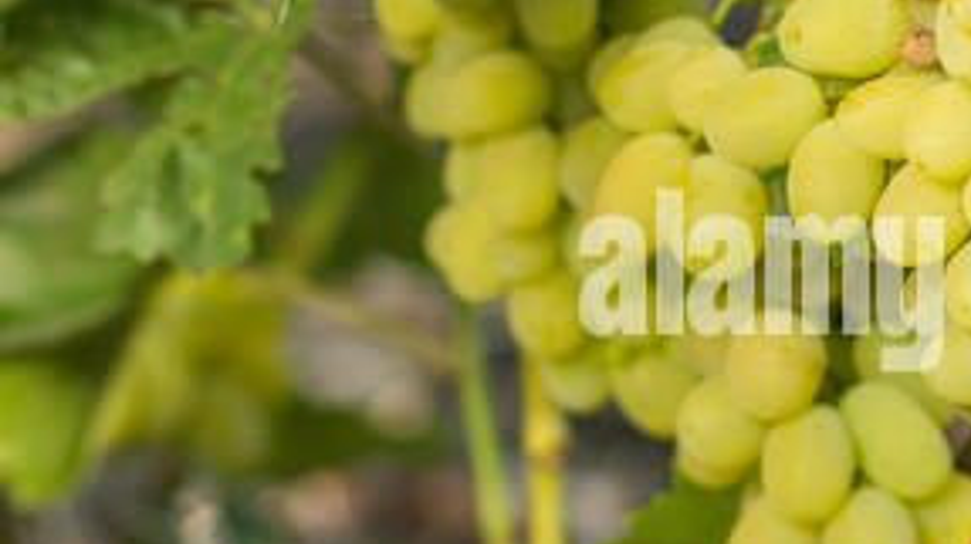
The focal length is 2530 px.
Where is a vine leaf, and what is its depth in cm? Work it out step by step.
Location: (204, 160)
Endpoints: (150, 258), (268, 32)
Size in pixels = √((268 - 150)² + (258 - 32)²) = 255 px
True size ≈ 5.6 cm
Depth = focal length × true size / size in pixels = 2530 × 5.6 / 255 = 55.6 cm
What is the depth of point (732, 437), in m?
0.51
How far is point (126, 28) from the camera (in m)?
0.59
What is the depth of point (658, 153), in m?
0.50
